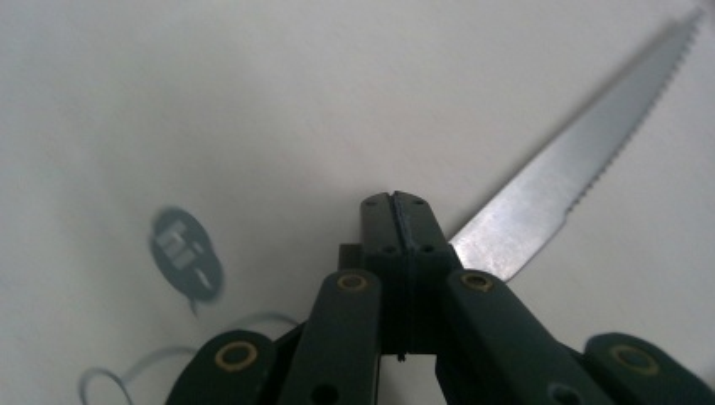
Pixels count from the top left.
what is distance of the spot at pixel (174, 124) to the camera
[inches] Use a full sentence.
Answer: From the viewpoint of this photo, the spot at pixel (174, 124) is 4.5 inches away.
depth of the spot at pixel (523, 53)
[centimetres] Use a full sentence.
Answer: Relative to the camera, the spot at pixel (523, 53) sits at a depth of 11.2 centimetres.
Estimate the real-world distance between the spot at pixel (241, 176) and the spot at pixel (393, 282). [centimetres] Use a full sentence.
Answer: Measured in 3D, the distance from the spot at pixel (241, 176) to the spot at pixel (393, 282) is 6.3 centimetres.
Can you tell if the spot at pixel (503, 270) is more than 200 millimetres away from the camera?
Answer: No
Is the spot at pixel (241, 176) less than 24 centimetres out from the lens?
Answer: Yes
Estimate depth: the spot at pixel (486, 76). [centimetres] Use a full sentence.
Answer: The spot at pixel (486, 76) lies at roughly 11.2 centimetres from the camera.
